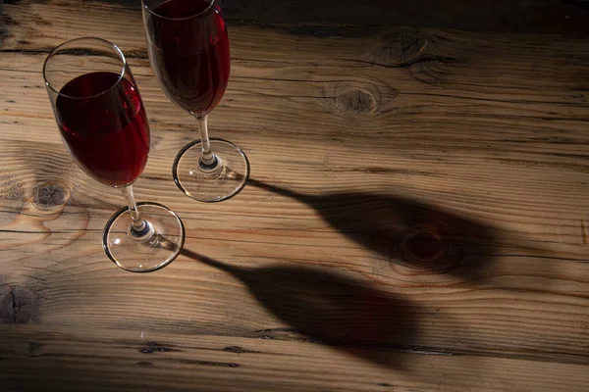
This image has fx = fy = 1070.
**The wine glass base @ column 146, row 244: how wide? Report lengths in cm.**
6.1 centimetres.

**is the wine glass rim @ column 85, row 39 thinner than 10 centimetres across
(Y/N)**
Y.

